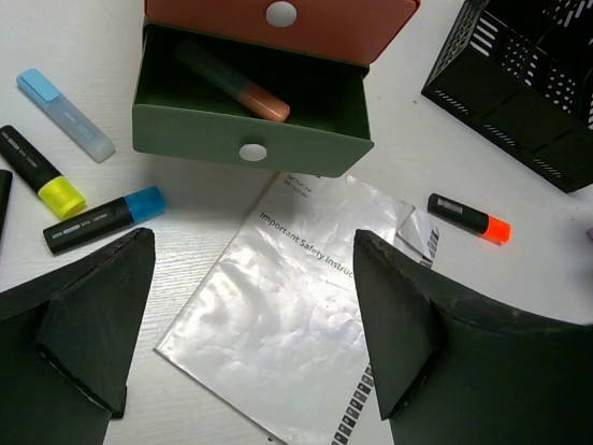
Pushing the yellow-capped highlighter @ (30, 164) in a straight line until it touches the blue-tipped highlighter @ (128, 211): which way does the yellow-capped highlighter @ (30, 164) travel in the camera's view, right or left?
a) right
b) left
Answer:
a) right
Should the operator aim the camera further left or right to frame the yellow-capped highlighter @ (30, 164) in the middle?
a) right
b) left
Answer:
b) left
